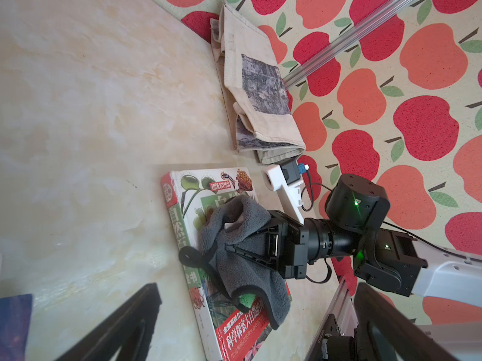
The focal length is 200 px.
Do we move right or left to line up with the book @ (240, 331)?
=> left
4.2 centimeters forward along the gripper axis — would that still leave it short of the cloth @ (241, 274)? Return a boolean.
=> true
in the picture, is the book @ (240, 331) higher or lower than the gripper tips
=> lower
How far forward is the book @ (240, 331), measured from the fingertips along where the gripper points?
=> 8.7 centimeters
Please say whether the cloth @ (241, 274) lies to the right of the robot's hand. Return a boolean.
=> false
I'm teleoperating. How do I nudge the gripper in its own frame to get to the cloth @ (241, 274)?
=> left: 1.8 centimeters, down: 11.6 centimeters and forward: 10.3 centimeters
